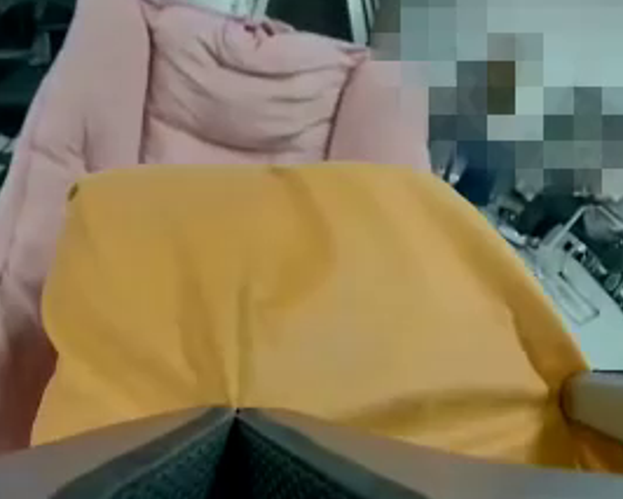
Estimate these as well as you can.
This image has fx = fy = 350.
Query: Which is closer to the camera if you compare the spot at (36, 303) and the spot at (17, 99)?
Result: spot at (36, 303)
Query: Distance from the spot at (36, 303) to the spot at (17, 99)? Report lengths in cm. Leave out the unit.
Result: 87.9
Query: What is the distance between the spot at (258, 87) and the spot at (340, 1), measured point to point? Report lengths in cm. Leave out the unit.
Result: 531.2
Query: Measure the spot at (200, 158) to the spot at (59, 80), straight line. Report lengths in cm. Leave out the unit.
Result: 25.3
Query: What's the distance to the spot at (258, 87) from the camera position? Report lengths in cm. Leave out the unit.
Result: 55.9
